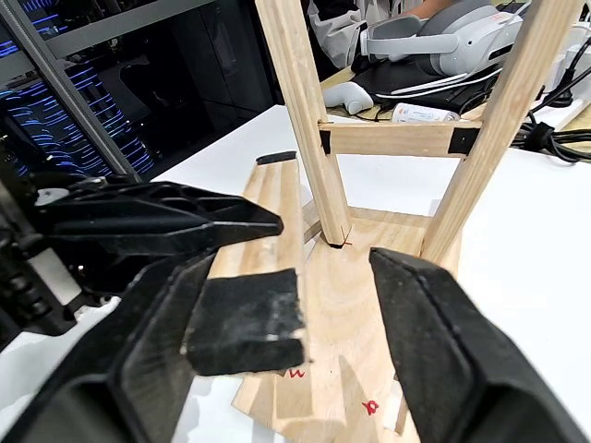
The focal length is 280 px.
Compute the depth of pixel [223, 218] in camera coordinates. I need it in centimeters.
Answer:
10.0 cm
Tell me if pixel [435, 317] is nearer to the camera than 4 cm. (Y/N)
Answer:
N
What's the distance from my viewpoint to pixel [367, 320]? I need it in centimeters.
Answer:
23.3 cm
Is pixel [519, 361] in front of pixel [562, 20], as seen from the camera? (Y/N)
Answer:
Y
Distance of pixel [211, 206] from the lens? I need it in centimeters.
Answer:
11.0 cm
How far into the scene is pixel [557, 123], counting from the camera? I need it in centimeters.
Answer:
37.3 cm
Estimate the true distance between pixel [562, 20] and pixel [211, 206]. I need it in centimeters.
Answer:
19.9 cm
